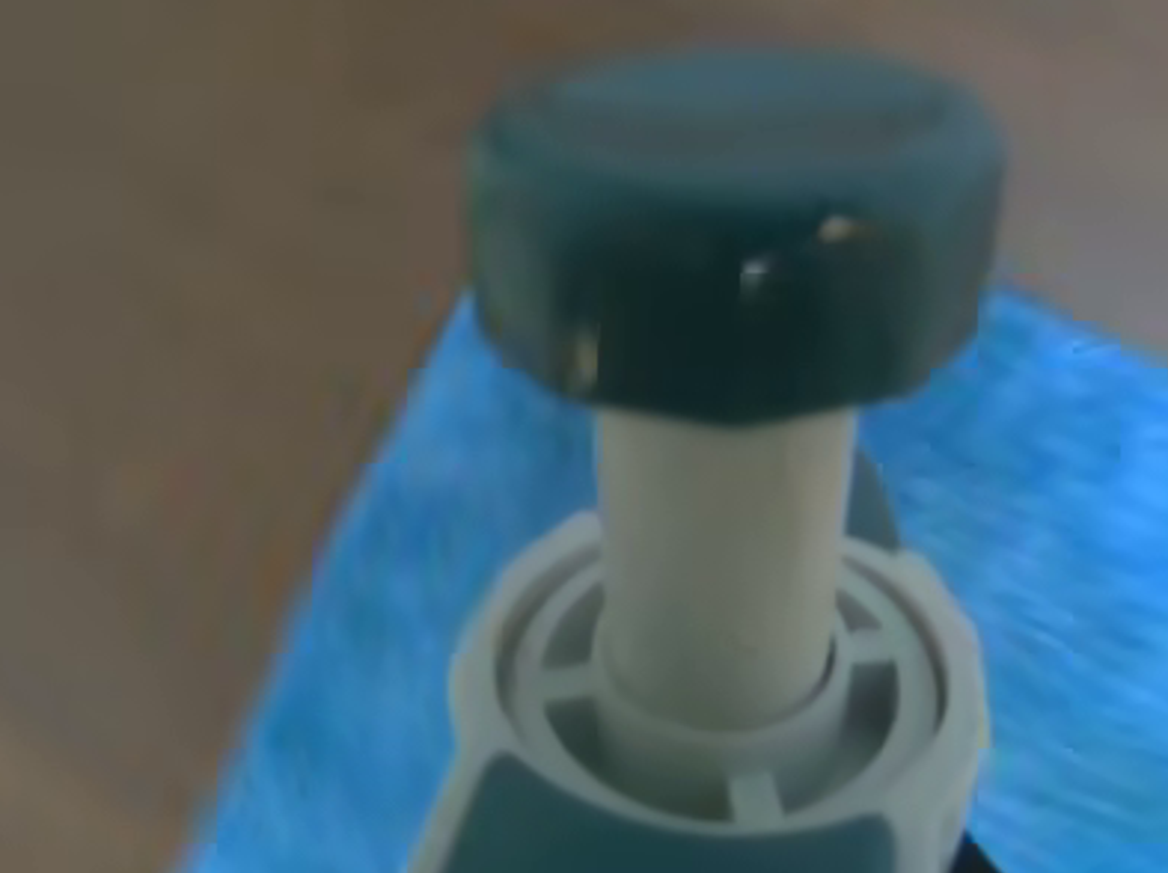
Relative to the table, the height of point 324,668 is 0.0 cm.
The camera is 25.3 cm above the table.
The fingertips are 15.8 cm off the table.
